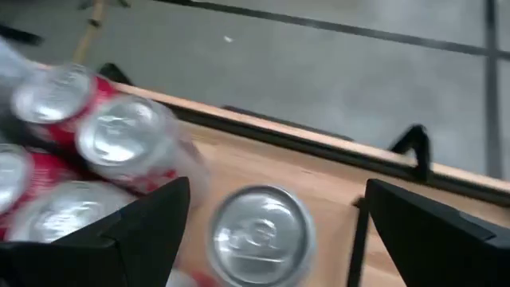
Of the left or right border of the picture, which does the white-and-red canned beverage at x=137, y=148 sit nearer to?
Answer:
Left.
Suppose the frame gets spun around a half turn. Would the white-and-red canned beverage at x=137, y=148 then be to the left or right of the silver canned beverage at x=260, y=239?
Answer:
Right.
